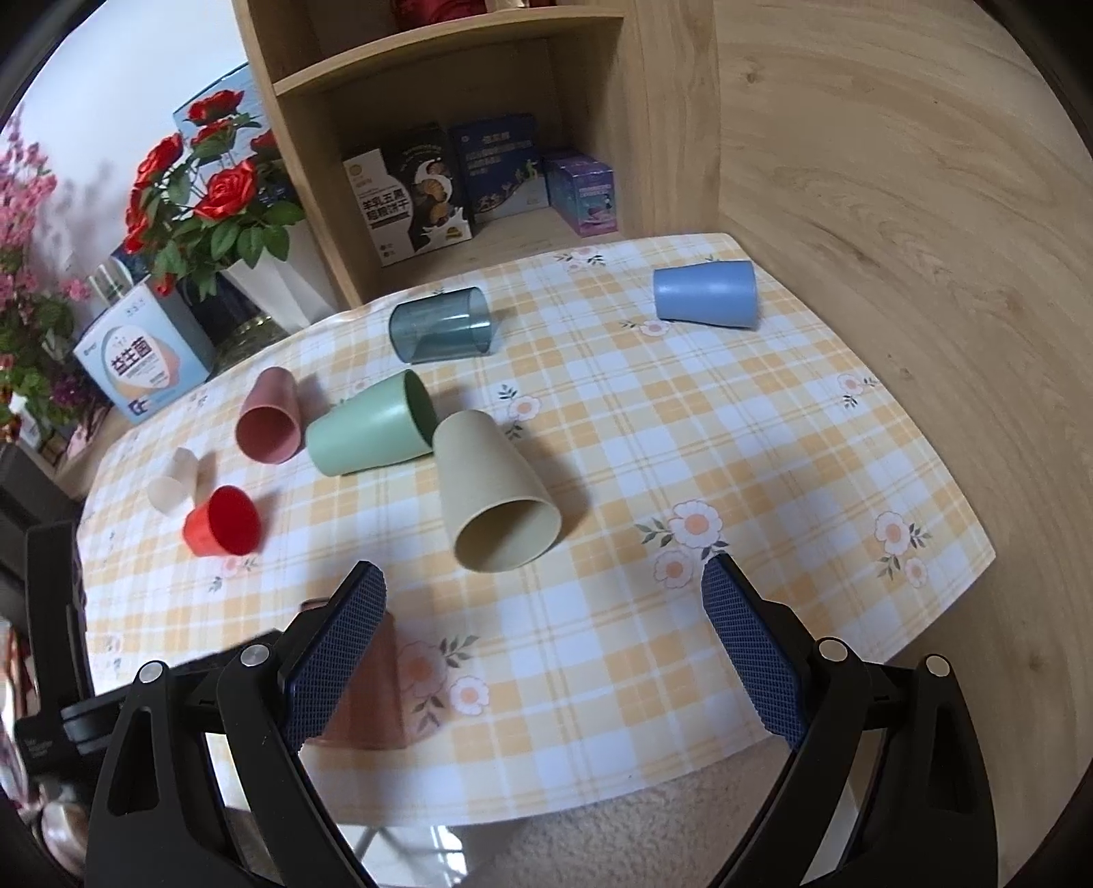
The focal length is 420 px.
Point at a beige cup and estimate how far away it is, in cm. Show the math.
Location: (503, 519)
Edges: (439, 424), (525, 563)
Apparent size = sqrt((525 - 439)^2 + (563 - 424)^2) = 163 px
Actual size ≈ 11.8 cm
Depth = focal length * actual size / apparent size = 420 * 11.8 / 163 = 30.4 cm
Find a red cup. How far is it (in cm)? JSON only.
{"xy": [225, 525], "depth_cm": 29.8}
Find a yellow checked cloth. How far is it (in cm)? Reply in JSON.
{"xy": [578, 676], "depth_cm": 23.4}
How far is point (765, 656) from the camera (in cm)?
7.4
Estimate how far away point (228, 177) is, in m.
0.29
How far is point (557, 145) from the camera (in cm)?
67.9
